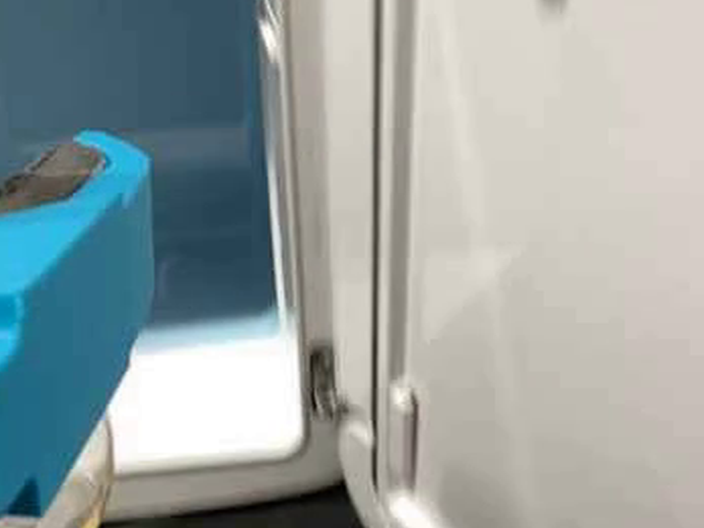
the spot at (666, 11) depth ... 18.0cm
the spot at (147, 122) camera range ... 50.7cm
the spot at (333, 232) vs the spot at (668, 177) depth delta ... 11.5cm
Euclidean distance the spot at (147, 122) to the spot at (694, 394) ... 38.1cm
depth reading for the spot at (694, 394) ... 19.7cm
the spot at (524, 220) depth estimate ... 22.7cm
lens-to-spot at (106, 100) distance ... 49.8cm
